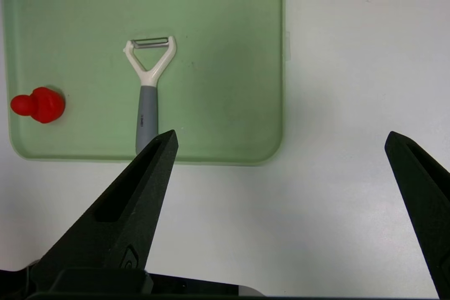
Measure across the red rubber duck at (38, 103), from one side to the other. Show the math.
True span ~ 4.2 cm
Edges: (33, 118), (44, 87)
Span in pixels = sqrt((44 - 33)**2 + (118 - 87)**2) = 33 px
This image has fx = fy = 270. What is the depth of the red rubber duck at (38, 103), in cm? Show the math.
Distance = focal length * true span / span in pixels = 270 * 4.2 / 33 = 34.4 cm
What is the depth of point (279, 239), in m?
0.299
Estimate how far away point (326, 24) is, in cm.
27.6
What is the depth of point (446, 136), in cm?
25.4
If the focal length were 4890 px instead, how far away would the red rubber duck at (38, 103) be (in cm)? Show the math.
Distance = focal length * true span / span in pixels = 4890 * 4.2 / 33 = 622.4 cm
